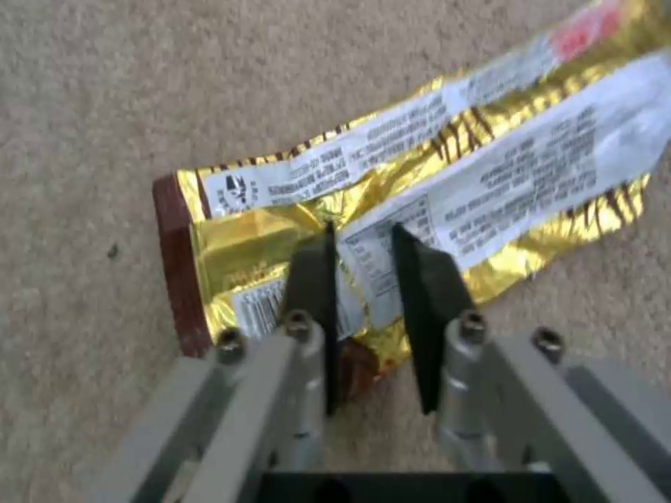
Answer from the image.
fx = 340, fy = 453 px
The estimated depth of the wrapper at pixel 448,161 from the camera is 12.7 centimeters.
Comparing how far the spot at 288,335 and the spot at 291,85 are from the camera, the farther is the spot at 291,85.
From the viewpoint of this photo, the spot at 227,292 is 11.1 centimeters away.
Seen from the camera, the spot at 207,302 lies at a depth of 11.0 centimeters.
